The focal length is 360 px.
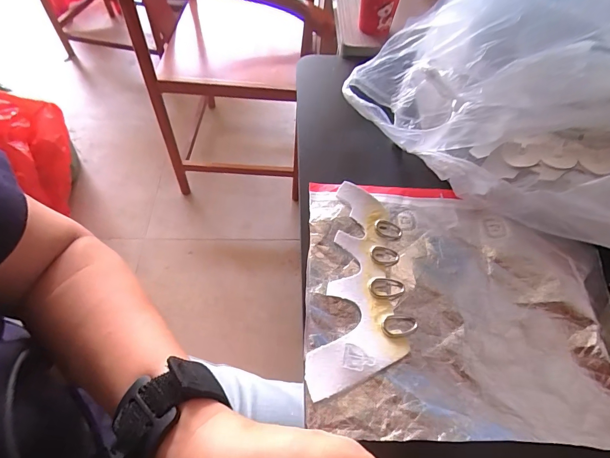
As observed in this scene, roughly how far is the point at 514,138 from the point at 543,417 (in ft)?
0.870

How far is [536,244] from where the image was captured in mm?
378

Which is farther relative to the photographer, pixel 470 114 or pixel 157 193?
pixel 157 193

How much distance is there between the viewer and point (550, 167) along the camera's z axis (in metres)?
0.371

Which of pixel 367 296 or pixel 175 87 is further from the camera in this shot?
pixel 175 87

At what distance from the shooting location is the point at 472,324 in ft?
1.081

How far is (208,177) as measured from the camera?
1.252m

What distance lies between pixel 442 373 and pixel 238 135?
4.470 ft

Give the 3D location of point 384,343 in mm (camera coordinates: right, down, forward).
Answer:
(67, 97, 308)

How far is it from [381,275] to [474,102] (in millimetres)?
206

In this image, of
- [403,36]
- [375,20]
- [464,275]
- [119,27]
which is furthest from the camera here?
[119,27]

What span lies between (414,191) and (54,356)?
36.3cm

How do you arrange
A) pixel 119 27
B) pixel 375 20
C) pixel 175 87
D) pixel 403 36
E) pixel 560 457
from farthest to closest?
pixel 119 27
pixel 175 87
pixel 375 20
pixel 403 36
pixel 560 457

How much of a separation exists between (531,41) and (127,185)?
4.082ft

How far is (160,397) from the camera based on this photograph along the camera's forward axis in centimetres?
17.4

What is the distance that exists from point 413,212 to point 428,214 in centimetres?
1.7

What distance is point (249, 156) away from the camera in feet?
4.711

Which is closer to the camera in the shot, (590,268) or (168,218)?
(590,268)

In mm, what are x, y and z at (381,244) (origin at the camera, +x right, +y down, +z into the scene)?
(78, 16, 369)

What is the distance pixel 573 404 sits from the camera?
0.297 m

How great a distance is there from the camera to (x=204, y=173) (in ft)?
4.116

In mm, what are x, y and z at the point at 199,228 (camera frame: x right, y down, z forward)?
(-354, -2, 1221)

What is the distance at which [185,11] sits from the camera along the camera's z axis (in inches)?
47.13
